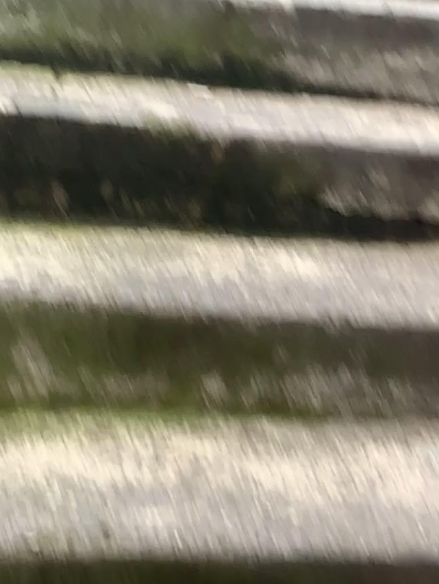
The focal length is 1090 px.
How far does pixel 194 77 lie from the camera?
70.5 inches

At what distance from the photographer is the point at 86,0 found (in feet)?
6.03

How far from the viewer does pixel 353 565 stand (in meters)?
1.14

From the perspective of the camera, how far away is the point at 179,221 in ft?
5.29

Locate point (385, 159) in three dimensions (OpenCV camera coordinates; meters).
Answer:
(0.25, -0.20, 1.64)

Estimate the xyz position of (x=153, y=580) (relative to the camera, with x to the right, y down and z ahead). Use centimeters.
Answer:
(-7, 30, 112)

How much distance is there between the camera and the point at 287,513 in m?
1.19

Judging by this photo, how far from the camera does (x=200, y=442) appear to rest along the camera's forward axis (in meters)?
1.31

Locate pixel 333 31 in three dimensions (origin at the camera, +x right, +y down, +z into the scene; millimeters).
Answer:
(197, -450, 1883)

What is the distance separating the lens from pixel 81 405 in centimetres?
135

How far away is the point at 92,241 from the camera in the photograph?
1494mm

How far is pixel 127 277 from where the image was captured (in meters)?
1.39
